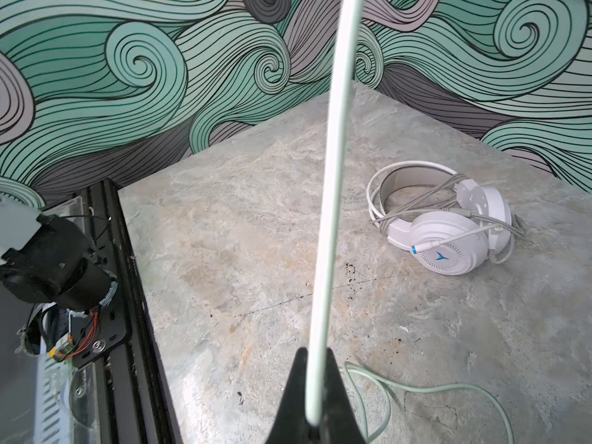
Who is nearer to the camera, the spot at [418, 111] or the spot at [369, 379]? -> the spot at [369, 379]
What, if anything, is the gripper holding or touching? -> A pale green cord.
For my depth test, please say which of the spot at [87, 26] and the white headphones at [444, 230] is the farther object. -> the spot at [87, 26]
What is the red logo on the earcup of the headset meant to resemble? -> The logo on the earcup is blue rather than red, and it has a pointed, angular shape.
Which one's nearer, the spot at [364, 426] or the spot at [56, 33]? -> the spot at [364, 426]
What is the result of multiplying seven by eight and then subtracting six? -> The result is fifty, because seven times eight is fifty-six and fifty-six minus six is fifty.
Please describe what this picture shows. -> The picture shows a white headset with its cable wrapped around it on a mottled grey surface, with a pale green cord in front, part of a dark mechanical device at the left, and a swirling green, grey and black patterned backdrop.
